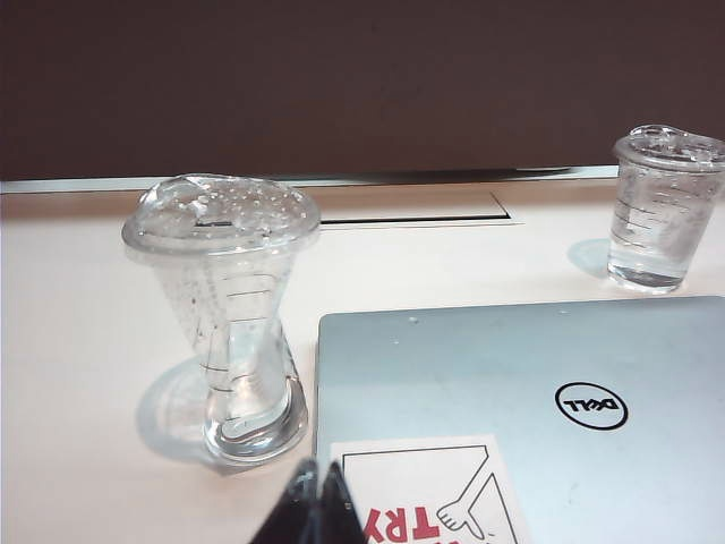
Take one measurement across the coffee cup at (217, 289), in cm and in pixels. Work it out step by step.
Real span ~ 16.3 cm
Endpoints: (208, 448), (224, 175)
Span in pixels = sqrt((224 - 208)**2 + (448 - 175)**2) = 273 px
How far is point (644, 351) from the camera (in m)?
0.356
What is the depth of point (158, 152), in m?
0.689
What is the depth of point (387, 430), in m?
0.294
